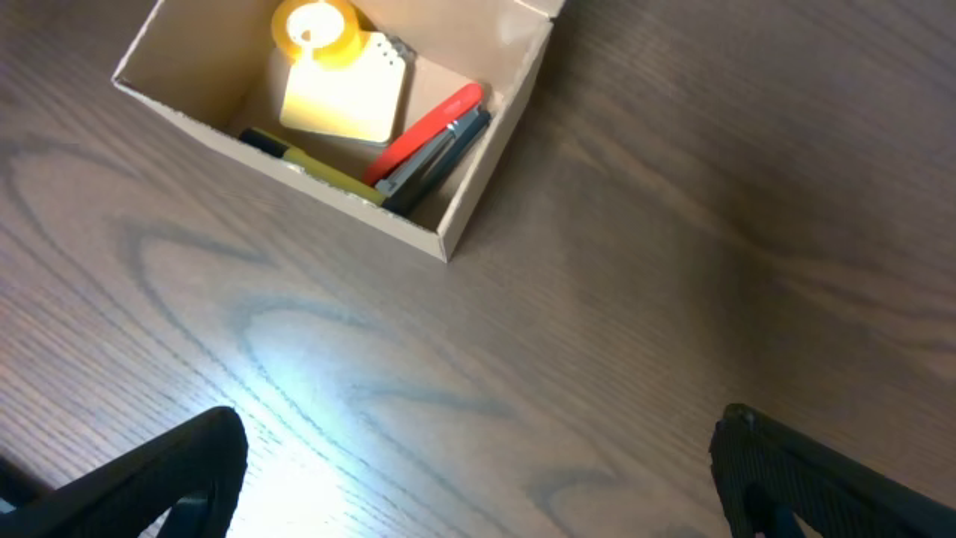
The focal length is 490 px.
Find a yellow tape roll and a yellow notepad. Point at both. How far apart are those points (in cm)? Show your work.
Yellow tape roll: at (317, 32), depth ≈ 33.2 cm
Yellow notepad: at (339, 103), depth ≈ 33.6 cm
Gap in the image plane ≈ 5.0 cm
Depth gap = 33.6 - 33.2 = 0.4 cm
Distance = sqrt(gap in the image plane^2 + depth gap^2) = sqrt(5.0^2 + 0.4^2) = 5.0 cm
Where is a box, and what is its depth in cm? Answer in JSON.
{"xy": [200, 67], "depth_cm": 29.6}
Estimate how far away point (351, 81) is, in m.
0.337
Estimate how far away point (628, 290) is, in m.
0.341
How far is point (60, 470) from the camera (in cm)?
31.6
